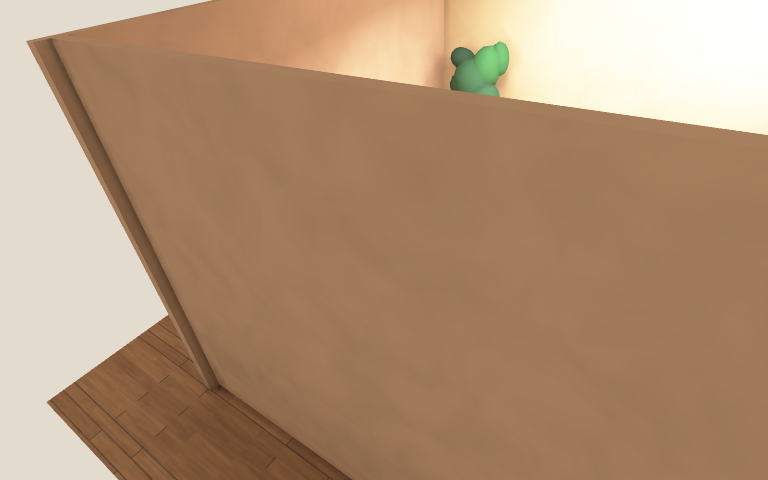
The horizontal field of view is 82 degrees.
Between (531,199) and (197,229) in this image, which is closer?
(531,199)

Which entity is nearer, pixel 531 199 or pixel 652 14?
pixel 531 199

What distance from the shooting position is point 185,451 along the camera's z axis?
2928 mm

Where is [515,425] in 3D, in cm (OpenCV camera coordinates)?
(42.7, 60.2, 142.7)

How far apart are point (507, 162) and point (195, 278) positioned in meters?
2.004

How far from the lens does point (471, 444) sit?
5.422 feet

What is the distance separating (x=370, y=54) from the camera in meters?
3.652

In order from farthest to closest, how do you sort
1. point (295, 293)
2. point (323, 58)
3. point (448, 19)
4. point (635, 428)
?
point (448, 19) → point (323, 58) → point (295, 293) → point (635, 428)

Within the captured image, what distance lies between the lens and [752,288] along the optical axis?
2.590 feet

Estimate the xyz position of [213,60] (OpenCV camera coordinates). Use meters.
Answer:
(-0.529, -0.557, 1.363)

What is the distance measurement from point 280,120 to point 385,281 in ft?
1.933

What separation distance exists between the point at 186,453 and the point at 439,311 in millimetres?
2473

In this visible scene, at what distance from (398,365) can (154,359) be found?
2765 millimetres

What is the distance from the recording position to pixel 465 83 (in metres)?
4.217

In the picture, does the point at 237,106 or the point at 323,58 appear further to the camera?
the point at 323,58

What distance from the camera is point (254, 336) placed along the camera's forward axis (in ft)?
7.766

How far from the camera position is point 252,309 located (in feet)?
7.161

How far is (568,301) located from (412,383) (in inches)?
31.89

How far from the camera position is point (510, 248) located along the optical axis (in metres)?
1.056

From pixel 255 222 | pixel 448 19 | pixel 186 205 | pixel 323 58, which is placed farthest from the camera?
pixel 448 19

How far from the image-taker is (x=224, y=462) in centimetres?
285.0

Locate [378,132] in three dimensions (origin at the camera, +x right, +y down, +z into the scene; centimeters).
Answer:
(-1.4, -26.9, 110.1)

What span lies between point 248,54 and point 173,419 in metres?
2.542
